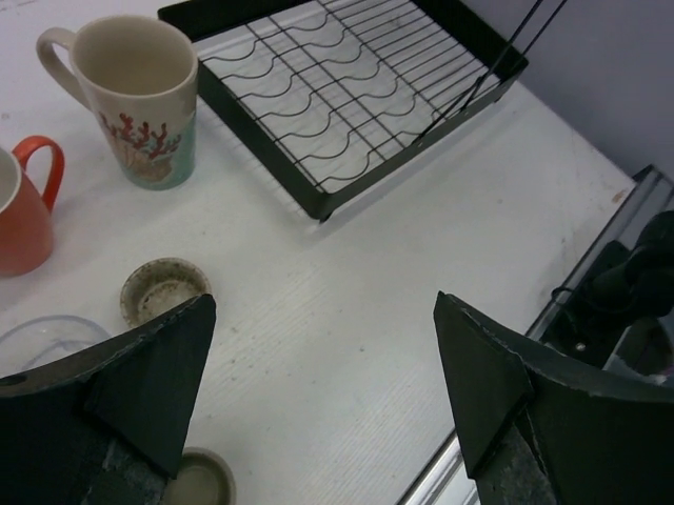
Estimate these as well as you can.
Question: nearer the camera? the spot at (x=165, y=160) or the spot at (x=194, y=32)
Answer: spot at (x=165, y=160)

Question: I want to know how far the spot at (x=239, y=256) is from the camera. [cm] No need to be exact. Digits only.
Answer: 42

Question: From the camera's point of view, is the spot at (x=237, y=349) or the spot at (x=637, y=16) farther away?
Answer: spot at (x=637, y=16)

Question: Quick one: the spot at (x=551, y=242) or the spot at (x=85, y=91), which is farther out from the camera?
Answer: spot at (x=551, y=242)

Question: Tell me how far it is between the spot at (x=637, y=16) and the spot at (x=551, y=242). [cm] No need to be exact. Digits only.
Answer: 34

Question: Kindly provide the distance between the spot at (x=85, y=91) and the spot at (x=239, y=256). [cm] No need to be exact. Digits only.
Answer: 19

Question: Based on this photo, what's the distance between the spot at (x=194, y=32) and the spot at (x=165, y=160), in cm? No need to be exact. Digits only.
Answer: 20

